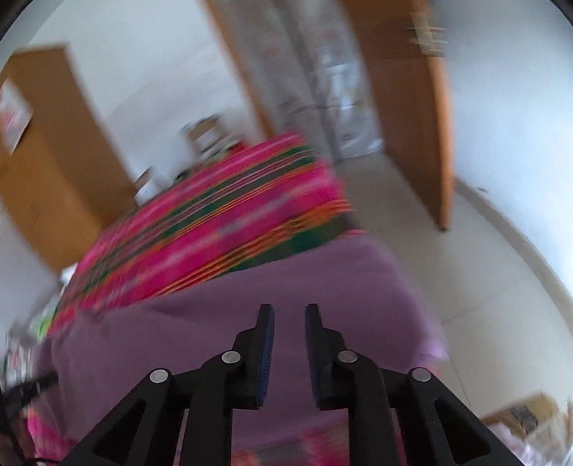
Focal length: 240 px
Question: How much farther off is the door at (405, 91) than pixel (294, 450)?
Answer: Around 79.2 centimeters

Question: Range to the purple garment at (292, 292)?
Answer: Around 19.5 centimeters

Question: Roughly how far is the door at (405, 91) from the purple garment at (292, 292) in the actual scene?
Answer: Around 116.9 centimeters

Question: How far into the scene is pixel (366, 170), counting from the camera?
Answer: Around 171.0 centimeters

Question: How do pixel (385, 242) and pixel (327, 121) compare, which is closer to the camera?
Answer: Pixel (385, 242)

